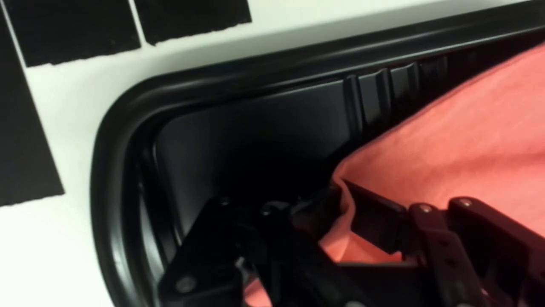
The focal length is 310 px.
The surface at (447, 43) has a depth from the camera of 15 cm.
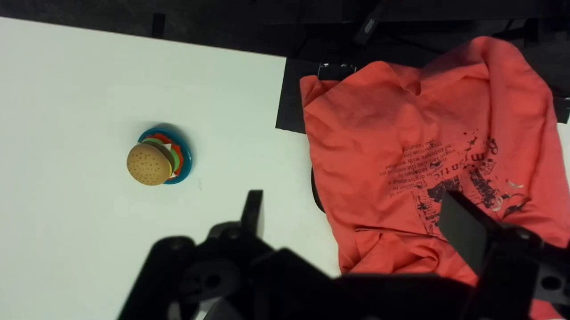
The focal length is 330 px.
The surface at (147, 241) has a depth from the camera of 61 cm.
